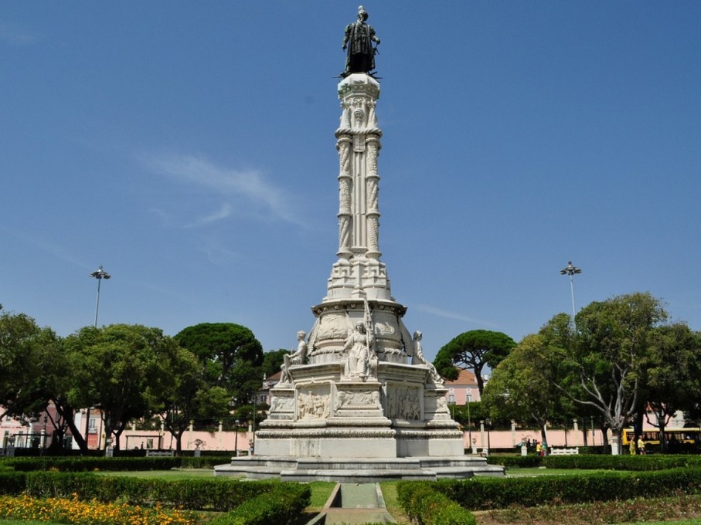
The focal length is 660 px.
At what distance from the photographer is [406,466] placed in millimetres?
22225

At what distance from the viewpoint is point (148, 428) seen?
222 feet

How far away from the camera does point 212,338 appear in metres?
77.4

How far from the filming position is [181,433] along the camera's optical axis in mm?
53425

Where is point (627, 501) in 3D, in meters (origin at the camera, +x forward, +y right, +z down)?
(16.35, 6.90, 5.95)

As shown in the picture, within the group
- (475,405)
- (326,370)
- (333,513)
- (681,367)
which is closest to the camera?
(333,513)

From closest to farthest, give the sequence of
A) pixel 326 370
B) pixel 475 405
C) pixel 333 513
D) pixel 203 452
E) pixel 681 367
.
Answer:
pixel 333 513
pixel 326 370
pixel 681 367
pixel 203 452
pixel 475 405

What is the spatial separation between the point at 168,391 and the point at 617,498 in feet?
127

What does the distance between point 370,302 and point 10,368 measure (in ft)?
65.4

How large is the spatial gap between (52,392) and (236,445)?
20547 mm

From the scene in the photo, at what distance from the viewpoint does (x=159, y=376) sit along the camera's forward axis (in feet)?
148

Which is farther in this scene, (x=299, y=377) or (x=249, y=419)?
(x=249, y=419)

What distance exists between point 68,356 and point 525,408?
3335 cm

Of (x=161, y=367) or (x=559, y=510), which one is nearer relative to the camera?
(x=559, y=510)

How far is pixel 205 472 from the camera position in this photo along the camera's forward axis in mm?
31182

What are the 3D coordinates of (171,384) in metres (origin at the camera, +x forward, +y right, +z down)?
(46.82, -12.63, 8.63)

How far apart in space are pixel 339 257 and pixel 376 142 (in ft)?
18.8

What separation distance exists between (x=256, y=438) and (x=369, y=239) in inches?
394

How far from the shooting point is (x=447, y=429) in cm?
2638

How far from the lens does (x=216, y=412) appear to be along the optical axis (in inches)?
2325

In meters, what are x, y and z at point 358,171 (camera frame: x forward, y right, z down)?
(31.06, 0.37, -4.26)

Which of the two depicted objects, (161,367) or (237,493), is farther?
(161,367)

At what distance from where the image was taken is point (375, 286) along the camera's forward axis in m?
28.7
